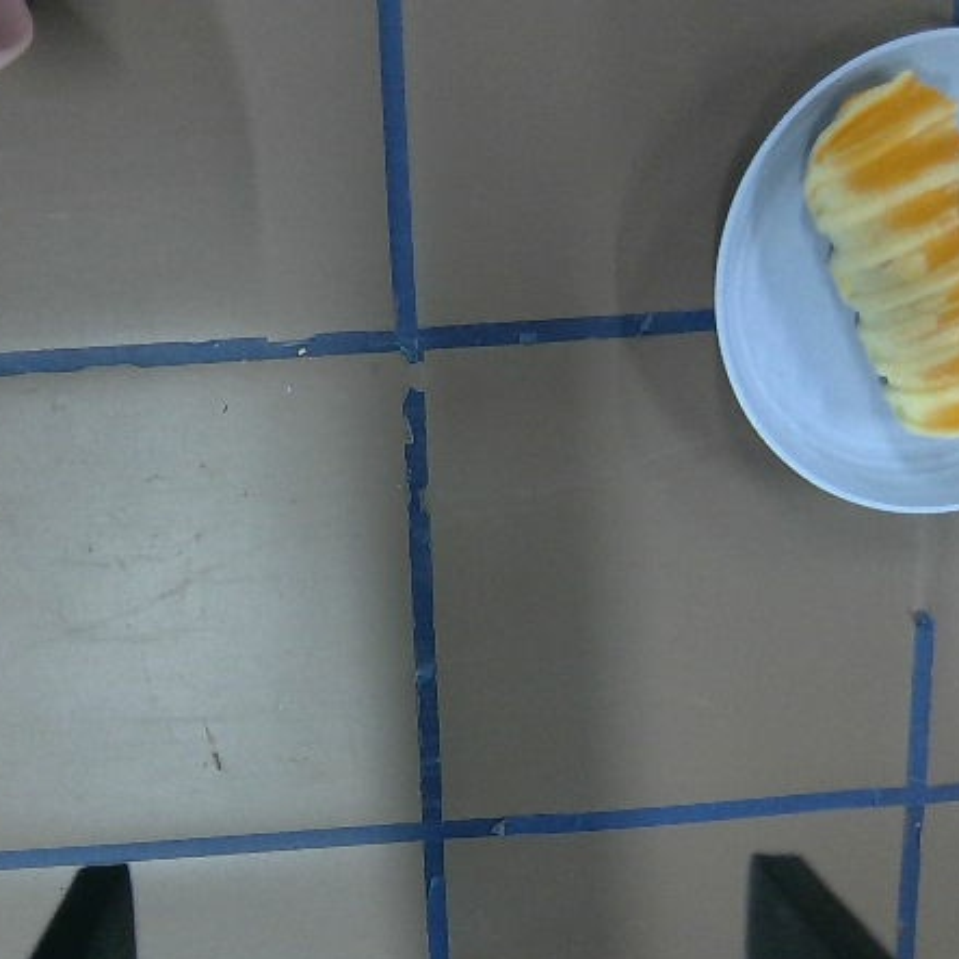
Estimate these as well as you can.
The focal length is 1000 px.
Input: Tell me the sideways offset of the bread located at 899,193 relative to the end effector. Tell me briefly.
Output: Estimate: 20.1 centimetres to the right.
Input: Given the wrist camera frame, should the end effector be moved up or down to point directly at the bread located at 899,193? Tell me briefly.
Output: Looks like up.
